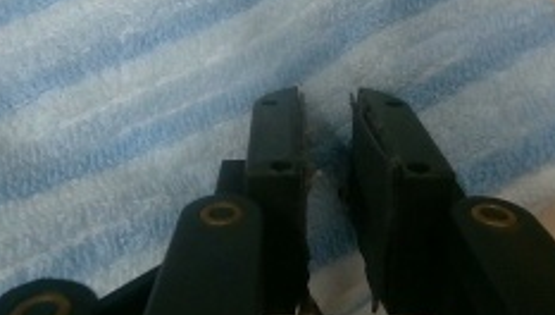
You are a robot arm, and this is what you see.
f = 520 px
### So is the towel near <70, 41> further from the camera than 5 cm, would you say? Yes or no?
Yes.

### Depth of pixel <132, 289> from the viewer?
6.7 cm.

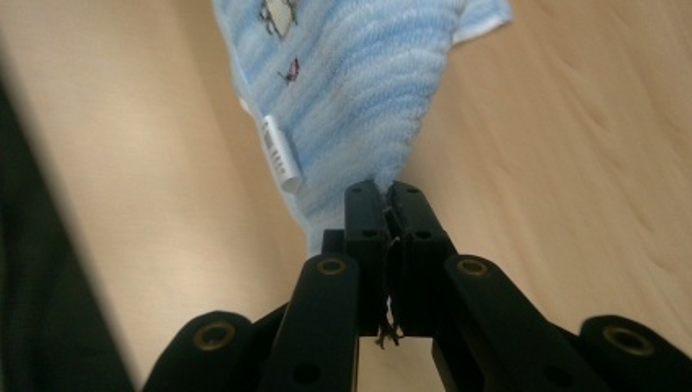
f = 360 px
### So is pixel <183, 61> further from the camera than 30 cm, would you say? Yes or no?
No.

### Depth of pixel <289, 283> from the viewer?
21.1 cm.

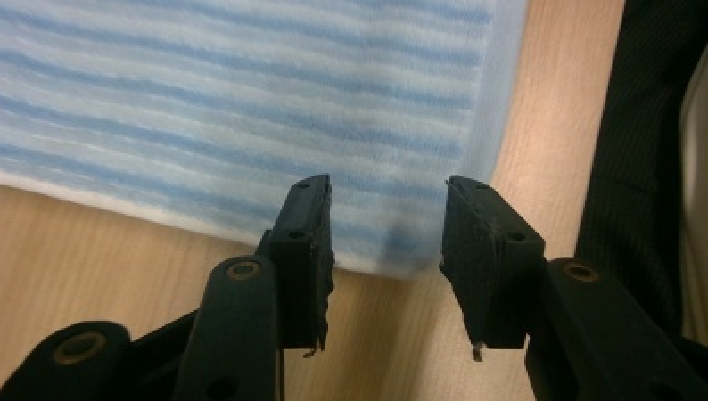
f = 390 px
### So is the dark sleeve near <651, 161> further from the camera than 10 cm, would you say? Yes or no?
Yes.

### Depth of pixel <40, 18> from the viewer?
17.6 cm.

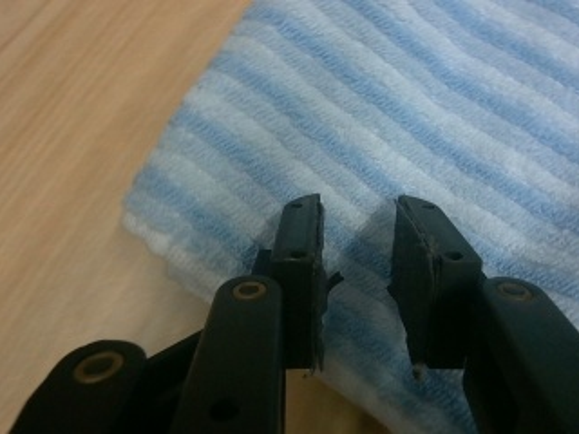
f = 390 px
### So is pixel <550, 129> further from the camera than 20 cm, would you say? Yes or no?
No.

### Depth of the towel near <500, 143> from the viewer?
12.9 cm.

